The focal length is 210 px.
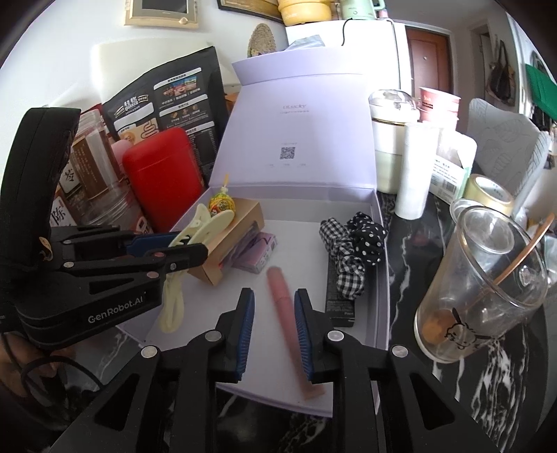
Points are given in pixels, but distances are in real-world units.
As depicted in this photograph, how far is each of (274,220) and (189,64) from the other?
29.6 centimetres

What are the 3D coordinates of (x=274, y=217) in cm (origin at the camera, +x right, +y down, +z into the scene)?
(0.1, -2.8, 29.1)

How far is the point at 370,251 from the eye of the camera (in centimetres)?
15.2

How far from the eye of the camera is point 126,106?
0.26 meters

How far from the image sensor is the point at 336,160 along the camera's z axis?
0.24 meters

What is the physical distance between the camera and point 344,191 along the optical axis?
23.4cm

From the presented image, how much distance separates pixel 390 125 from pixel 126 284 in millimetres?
323

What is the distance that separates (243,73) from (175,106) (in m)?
0.14

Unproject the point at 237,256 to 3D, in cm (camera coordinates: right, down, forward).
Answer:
(-3.8, 1.9, 22.4)

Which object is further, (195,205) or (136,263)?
(195,205)

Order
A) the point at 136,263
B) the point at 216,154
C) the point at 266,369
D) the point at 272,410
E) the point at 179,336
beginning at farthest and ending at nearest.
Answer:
the point at 216,154 → the point at 179,336 → the point at 266,369 → the point at 272,410 → the point at 136,263

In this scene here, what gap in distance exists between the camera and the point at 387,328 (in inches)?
4.32

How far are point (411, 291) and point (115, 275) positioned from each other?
24.3 cm

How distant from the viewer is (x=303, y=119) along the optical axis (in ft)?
0.87

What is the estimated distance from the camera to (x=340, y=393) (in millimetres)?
49

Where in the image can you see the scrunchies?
(352, 251)

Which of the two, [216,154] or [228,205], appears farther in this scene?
[216,154]

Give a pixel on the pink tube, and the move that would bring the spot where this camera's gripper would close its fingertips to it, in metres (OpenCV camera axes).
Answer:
[288,324], offset (0.012, 0.039, 0.047)

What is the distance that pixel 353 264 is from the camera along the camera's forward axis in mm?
157
